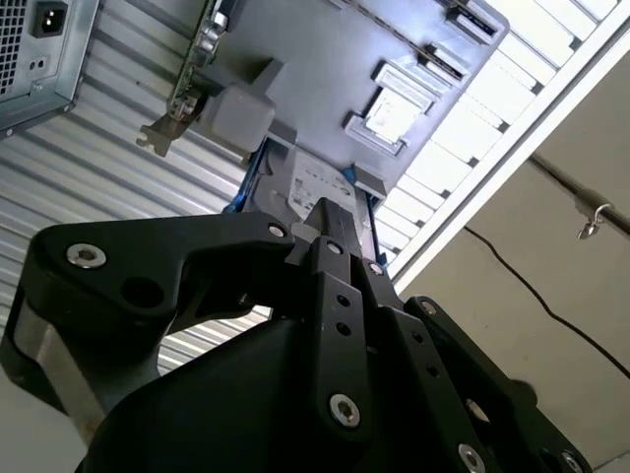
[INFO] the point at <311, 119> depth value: 0.340 meters
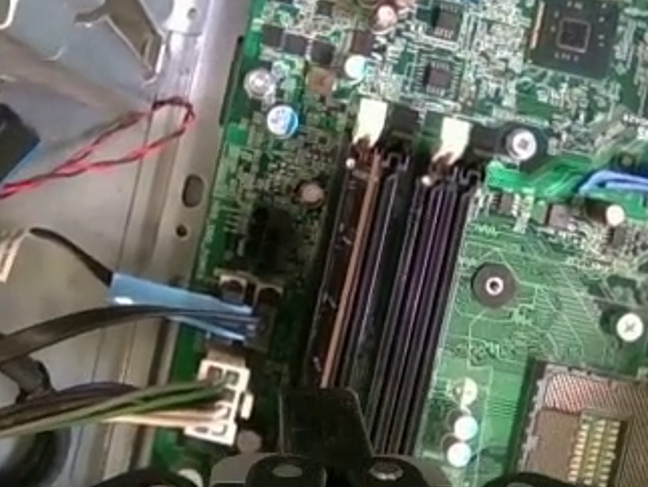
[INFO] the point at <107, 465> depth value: 0.223 meters
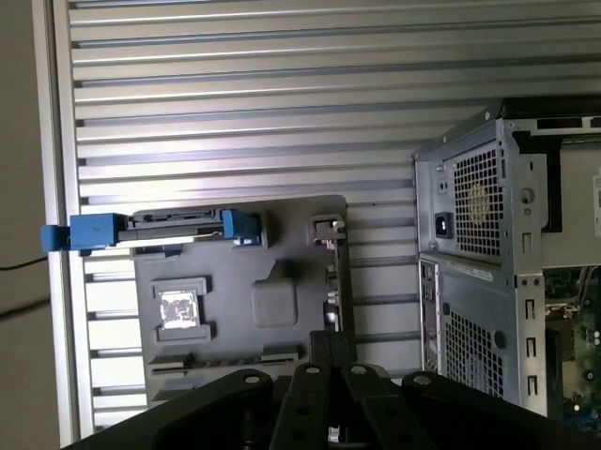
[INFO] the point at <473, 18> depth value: 0.372 meters
